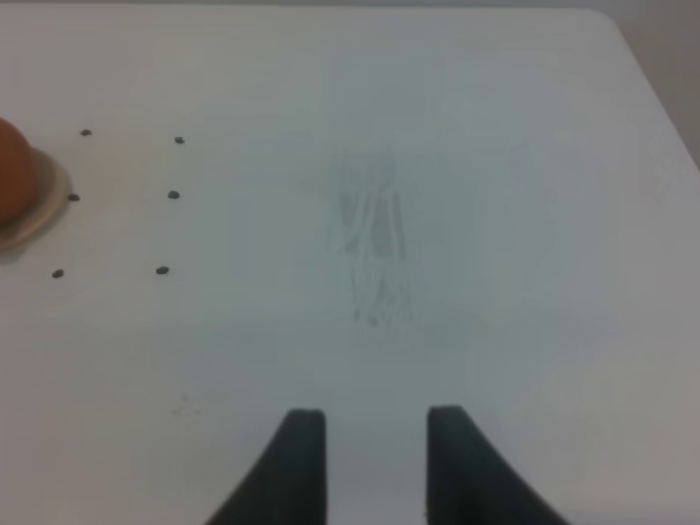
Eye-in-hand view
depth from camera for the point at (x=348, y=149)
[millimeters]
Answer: Roughly 558 millimeters.
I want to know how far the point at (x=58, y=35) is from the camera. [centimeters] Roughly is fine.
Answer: It's about 64 centimeters away.
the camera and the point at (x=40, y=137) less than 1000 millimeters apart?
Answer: yes
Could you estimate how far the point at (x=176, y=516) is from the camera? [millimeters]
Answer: It's roughly 364 millimeters from the lens.
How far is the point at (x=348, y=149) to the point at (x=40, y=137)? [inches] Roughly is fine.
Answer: It comes to 9 inches.
